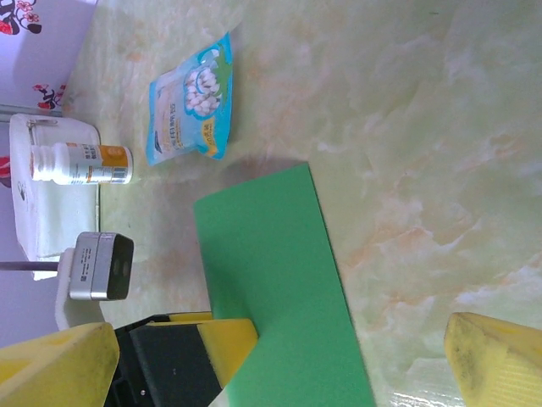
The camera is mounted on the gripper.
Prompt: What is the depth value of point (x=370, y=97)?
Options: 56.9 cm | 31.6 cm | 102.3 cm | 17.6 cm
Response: 17.6 cm

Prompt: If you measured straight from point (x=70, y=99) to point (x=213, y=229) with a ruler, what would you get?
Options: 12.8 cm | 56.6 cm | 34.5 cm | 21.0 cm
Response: 56.6 cm

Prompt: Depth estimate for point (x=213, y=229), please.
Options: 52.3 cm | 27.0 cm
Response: 27.0 cm

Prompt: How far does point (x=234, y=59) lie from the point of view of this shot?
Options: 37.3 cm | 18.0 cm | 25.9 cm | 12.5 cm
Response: 25.9 cm

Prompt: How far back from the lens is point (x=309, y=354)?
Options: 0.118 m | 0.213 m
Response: 0.213 m

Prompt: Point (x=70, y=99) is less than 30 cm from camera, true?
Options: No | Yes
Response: No

